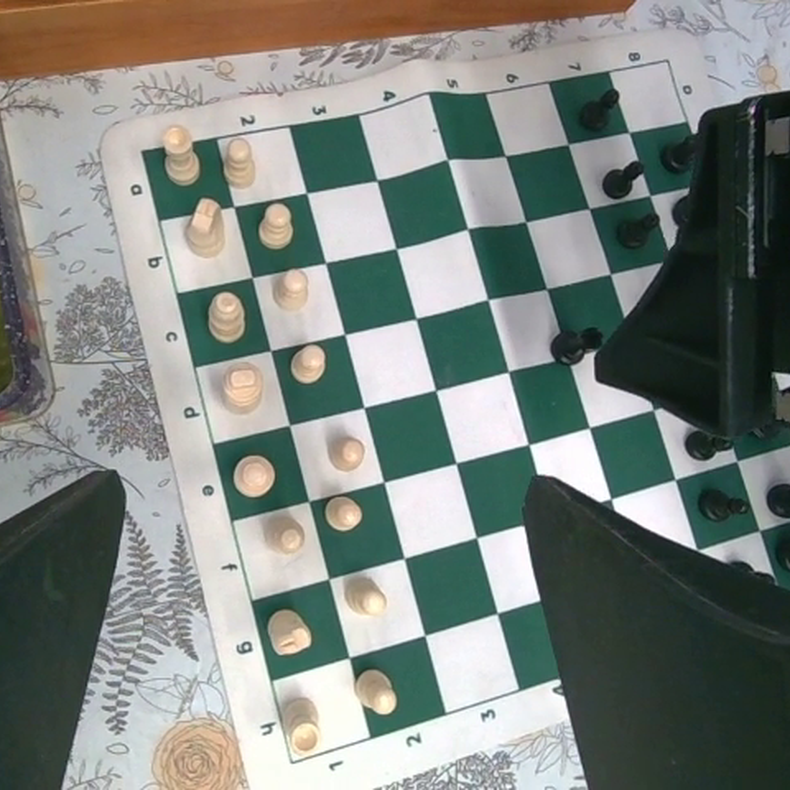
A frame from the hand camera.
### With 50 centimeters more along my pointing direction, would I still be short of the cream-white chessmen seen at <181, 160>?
No.

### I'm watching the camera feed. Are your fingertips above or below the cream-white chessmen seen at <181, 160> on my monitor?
The fingertips appear below the cream-white chessmen seen at <181, 160> in the frame.

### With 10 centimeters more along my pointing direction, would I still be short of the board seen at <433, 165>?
Yes.

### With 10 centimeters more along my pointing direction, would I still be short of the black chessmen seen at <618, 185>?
Yes.

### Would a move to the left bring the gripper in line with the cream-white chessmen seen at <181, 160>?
Yes.

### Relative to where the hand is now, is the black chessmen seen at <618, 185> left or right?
The black chessmen seen at <618, 185>? right.

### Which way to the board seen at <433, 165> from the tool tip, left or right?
Easy: right.

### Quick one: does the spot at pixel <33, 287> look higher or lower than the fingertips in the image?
The spot at pixel <33, 287> is higher in the image.

